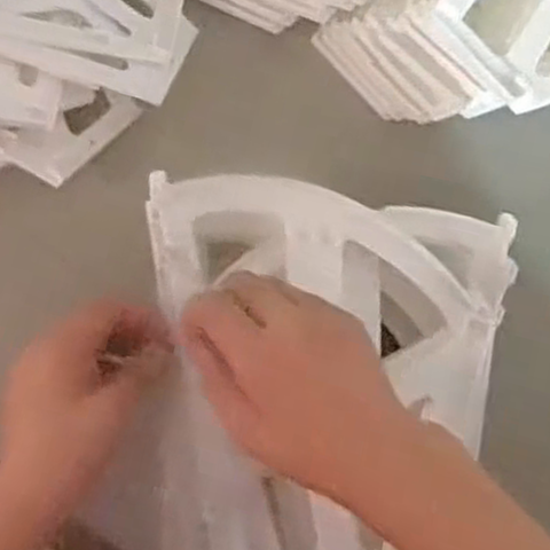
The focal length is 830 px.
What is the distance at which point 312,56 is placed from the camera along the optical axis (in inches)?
26.84

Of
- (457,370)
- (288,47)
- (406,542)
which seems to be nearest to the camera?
(406,542)

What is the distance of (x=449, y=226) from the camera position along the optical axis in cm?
55.8

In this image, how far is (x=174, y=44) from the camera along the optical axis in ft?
2.03

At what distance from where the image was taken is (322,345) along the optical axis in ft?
1.41

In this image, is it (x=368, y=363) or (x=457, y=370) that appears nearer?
(x=368, y=363)

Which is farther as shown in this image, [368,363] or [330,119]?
[330,119]

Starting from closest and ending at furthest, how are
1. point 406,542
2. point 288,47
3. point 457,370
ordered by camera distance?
point 406,542, point 457,370, point 288,47

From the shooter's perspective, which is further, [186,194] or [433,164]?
[433,164]

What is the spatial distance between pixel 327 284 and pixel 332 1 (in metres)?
0.24

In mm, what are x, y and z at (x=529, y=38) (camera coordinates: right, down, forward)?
(178, -166, 581)

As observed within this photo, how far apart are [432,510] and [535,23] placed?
0.35 metres

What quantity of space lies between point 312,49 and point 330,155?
0.09 m

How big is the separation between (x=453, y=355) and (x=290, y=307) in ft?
0.48

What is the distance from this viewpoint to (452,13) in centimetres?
57.2

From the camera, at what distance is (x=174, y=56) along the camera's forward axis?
2.028 feet

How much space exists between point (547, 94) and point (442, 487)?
28.0 centimetres

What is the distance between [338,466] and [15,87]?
337mm

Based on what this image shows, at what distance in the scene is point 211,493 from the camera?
1.595 ft

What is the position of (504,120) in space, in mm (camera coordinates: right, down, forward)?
(184, -125, 675)

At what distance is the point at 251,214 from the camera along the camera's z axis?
0.55 m

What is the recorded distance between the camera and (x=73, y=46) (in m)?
0.59

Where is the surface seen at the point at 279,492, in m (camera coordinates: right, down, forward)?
(0.001, 0.126, 0.517)
